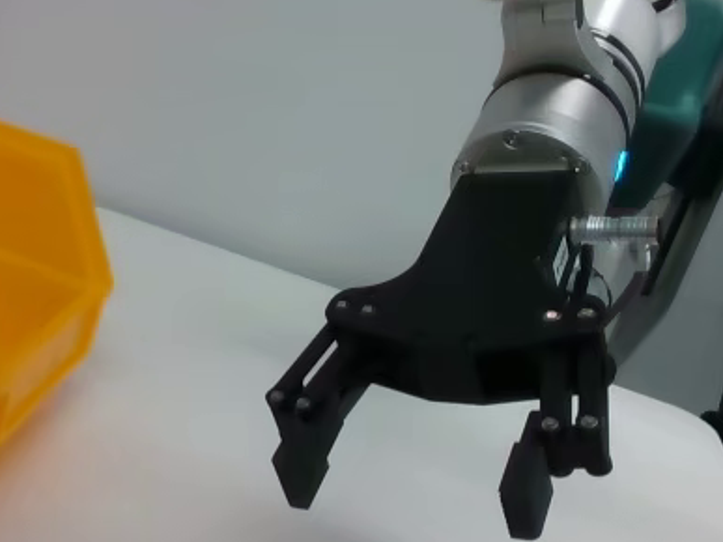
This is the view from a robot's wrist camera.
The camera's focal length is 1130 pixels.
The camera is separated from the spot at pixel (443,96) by 32 inches.
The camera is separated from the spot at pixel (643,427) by 30 inches.
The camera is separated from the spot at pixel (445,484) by 24 inches.
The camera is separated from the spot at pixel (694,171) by 79 inches.
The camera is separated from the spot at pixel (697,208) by 80 inches.
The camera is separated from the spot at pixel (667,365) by 83 inches.
